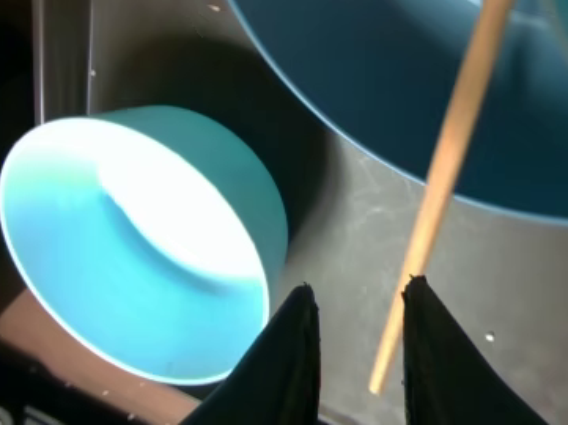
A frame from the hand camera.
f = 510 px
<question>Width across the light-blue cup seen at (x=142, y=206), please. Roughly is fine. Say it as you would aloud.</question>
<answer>One hundred sixteen millimetres</answer>
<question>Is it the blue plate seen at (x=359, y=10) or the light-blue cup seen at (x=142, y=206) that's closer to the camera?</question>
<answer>The blue plate</answer>
